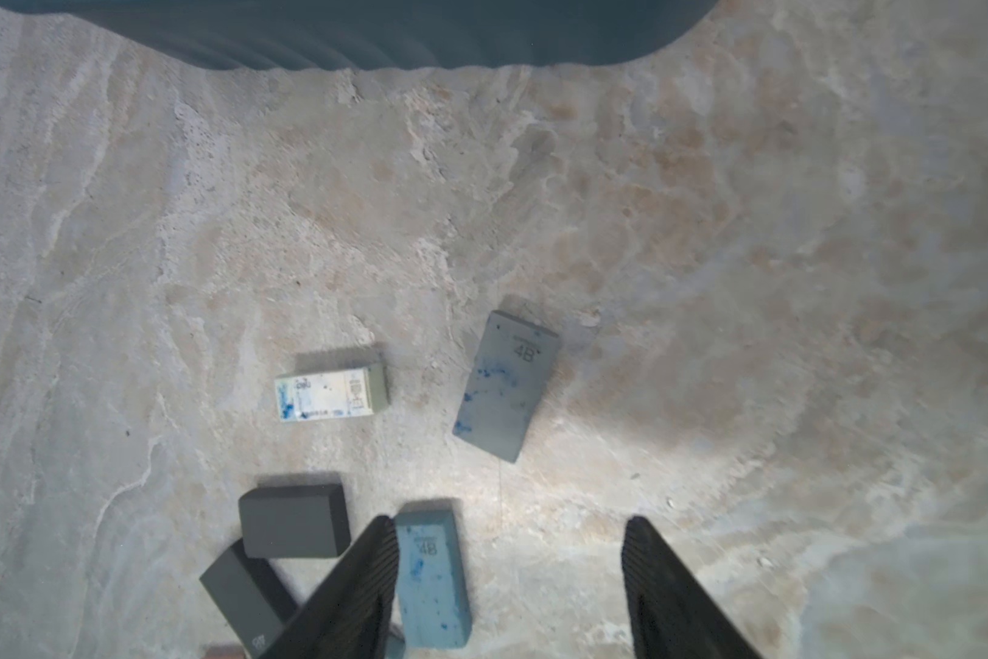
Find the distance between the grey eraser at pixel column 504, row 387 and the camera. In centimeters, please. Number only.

14.1

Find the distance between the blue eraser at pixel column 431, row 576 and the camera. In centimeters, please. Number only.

15.1

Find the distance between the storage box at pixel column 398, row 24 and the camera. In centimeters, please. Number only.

10.5

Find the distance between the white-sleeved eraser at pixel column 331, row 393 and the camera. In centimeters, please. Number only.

15.4

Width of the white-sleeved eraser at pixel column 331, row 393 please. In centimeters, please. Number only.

1.7

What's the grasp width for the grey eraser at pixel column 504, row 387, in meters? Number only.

0.026

